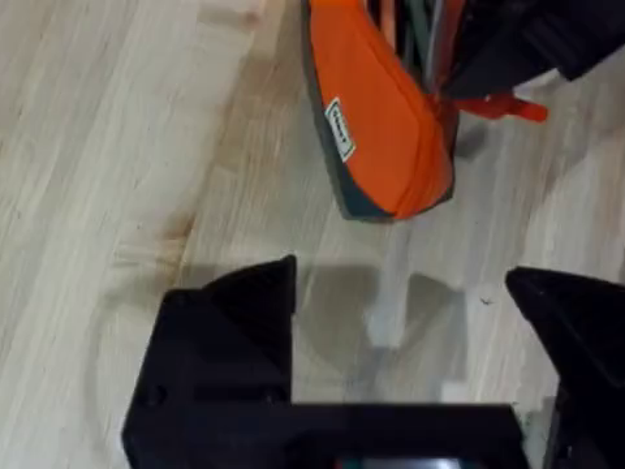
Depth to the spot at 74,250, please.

It's about 33 centimeters away.

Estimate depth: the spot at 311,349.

Maybe 34 centimeters.

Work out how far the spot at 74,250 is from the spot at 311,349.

It comes to 18 centimeters.

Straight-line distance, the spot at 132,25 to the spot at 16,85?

It comes to 9 centimeters.

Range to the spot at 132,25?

Looks like 35 centimeters.

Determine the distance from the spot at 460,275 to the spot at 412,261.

It's about 4 centimeters.

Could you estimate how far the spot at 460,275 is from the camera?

The camera is 36 centimeters from the spot at 460,275.

